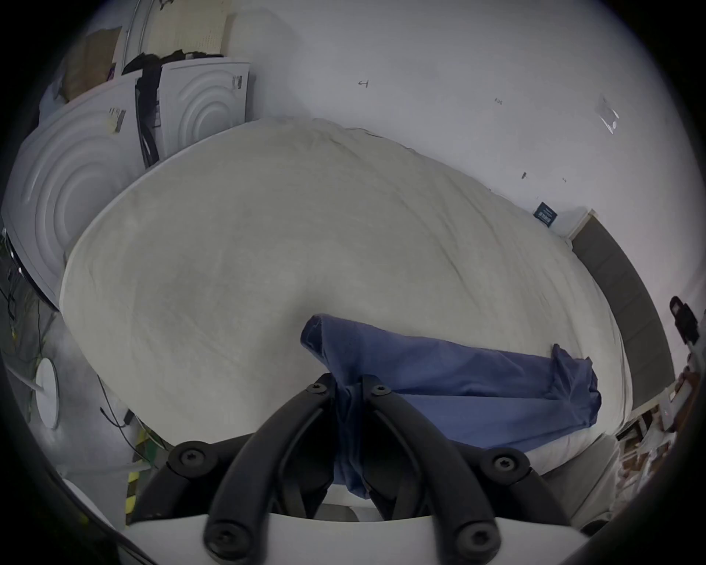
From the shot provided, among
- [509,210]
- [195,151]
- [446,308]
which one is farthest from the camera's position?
[509,210]

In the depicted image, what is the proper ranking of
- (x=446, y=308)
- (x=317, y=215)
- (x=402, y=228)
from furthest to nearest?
(x=402, y=228)
(x=317, y=215)
(x=446, y=308)

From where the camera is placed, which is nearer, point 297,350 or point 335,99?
point 297,350

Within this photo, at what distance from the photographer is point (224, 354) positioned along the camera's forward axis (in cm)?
18.0

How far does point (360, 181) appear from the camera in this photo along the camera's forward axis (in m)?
0.44

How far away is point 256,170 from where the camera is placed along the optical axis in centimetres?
38.3

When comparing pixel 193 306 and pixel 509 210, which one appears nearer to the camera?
pixel 193 306

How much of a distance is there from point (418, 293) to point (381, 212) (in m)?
0.18

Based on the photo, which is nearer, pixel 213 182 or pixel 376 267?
pixel 376 267

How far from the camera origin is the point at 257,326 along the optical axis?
0.21 meters

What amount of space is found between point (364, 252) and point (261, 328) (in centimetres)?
17.9

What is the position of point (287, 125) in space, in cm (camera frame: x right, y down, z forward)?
(-26.1, -63.1, 65.6)

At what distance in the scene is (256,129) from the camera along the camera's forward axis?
571mm

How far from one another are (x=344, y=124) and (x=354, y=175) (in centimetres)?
71.1

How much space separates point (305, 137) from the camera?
0.58 meters

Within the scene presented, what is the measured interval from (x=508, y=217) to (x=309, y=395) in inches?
35.46

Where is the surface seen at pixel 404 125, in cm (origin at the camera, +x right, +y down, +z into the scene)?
(25.2, -78.2, 82.4)

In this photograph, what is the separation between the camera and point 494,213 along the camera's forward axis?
611mm

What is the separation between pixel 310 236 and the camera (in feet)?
0.99

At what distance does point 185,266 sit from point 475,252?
516 mm

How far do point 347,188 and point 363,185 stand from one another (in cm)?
4.9

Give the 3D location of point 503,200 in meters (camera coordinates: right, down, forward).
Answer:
(0.763, -0.423, 0.833)

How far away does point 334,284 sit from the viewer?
26.2 centimetres
